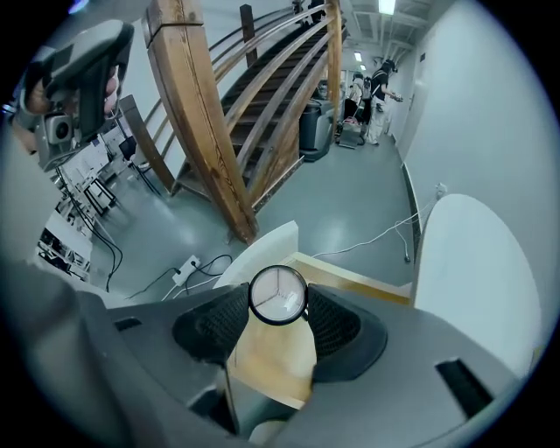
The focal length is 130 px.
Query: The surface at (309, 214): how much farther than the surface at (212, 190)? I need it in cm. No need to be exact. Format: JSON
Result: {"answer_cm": 53}
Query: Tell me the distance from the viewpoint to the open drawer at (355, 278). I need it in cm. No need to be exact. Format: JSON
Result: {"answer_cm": 20}
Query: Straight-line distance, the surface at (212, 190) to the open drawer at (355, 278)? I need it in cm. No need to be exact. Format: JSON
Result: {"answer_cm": 62}
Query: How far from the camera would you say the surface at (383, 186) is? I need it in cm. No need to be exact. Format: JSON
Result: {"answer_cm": 123}
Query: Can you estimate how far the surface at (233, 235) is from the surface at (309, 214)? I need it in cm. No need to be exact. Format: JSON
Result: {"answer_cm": 63}
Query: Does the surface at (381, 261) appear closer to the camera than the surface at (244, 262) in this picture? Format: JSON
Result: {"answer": false}
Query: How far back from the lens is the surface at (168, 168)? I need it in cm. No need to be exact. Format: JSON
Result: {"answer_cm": 128}
